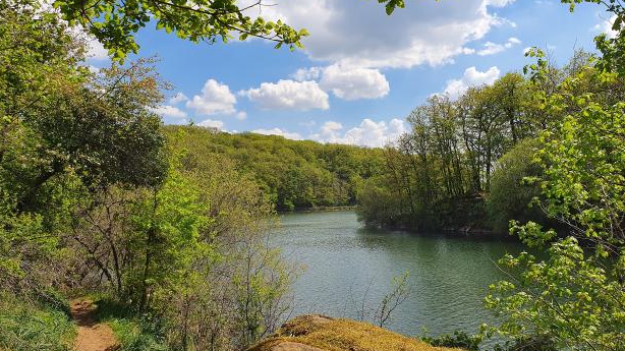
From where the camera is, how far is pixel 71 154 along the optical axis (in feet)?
37.8

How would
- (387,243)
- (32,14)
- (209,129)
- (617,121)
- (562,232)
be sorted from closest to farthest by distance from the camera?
(617,121), (32,14), (562,232), (387,243), (209,129)

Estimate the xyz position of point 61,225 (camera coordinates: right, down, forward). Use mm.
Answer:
(-7794, 1550, 14182)

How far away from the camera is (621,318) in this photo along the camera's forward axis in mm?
5935

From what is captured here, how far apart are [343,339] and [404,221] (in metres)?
56.4

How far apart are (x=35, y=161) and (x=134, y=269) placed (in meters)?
6.90

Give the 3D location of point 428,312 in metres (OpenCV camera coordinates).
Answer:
(5.08, 6.05, 20.08)

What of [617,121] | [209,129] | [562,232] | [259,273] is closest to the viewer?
[617,121]

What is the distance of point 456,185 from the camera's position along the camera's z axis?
56906mm

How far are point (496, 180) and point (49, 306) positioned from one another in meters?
35.3

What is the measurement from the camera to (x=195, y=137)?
41.9 metres

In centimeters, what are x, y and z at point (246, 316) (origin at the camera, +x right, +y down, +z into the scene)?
(-170, 366, 1179)

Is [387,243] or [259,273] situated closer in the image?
[259,273]

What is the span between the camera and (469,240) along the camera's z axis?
4247 cm

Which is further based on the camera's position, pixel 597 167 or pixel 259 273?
pixel 259 273

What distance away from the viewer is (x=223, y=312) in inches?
466

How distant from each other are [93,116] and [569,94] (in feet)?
35.4

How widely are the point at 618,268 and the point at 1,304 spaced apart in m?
12.2

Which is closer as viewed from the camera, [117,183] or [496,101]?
[117,183]

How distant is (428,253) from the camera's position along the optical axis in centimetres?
3654

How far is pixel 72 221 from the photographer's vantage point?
15307 millimetres

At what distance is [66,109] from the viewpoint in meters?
11.4

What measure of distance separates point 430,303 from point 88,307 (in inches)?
573
